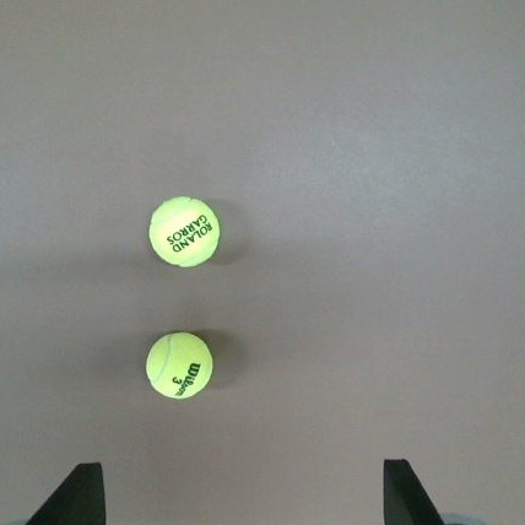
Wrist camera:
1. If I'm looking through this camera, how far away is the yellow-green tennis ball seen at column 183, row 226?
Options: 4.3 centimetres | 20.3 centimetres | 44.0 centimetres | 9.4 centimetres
44.0 centimetres
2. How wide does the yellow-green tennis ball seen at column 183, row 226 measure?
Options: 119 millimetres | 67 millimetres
67 millimetres
